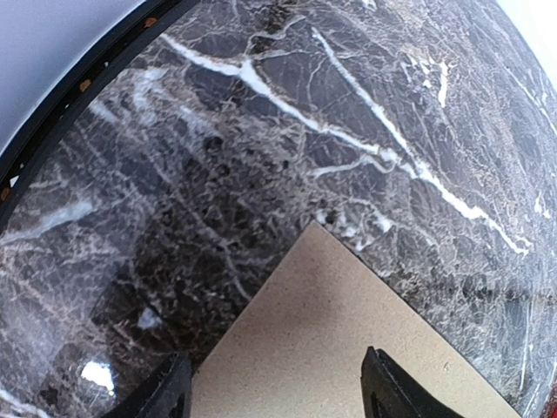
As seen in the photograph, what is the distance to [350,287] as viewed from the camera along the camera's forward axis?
0.12 metres

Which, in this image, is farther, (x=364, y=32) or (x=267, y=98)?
(x=364, y=32)

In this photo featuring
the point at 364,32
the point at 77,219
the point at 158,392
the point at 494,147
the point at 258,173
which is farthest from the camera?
the point at 494,147

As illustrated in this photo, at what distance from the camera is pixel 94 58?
4.89 inches

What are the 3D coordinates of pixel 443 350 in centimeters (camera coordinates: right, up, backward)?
(9.6, -7.8, -13.4)

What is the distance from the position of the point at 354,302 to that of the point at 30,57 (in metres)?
0.19

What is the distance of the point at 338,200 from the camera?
12.3 cm

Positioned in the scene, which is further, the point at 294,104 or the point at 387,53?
the point at 387,53

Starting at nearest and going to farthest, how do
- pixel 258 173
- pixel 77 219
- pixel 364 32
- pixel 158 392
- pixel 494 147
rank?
1. pixel 158 392
2. pixel 77 219
3. pixel 258 173
4. pixel 364 32
5. pixel 494 147

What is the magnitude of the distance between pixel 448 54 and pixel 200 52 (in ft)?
0.56

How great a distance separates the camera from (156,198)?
0.10 metres

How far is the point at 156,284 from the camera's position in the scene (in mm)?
97

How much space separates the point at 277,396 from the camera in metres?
0.10

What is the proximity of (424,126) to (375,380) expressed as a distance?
0.13 metres

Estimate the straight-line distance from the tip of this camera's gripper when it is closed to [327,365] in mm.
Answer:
30

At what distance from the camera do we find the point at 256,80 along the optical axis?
117 mm

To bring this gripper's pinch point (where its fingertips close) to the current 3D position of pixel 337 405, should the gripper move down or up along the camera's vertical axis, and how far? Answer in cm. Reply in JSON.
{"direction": "down", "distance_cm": 3.1}

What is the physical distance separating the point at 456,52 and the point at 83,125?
0.24m

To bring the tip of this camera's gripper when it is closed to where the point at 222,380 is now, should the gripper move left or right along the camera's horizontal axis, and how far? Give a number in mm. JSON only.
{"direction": "left", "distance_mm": 20}

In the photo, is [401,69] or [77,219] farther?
[401,69]

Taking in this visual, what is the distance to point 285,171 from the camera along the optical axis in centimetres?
11.7

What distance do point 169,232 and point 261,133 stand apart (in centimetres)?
5.2

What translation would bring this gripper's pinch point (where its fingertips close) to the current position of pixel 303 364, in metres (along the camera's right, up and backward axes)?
(0.010, -0.008, -0.015)

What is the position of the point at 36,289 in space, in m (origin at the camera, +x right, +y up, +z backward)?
(-0.084, -0.029, -0.082)

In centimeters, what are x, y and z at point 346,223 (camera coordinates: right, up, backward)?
(3.2, -0.6, -12.3)

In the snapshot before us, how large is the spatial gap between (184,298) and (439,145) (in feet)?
0.49

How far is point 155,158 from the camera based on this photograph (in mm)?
101
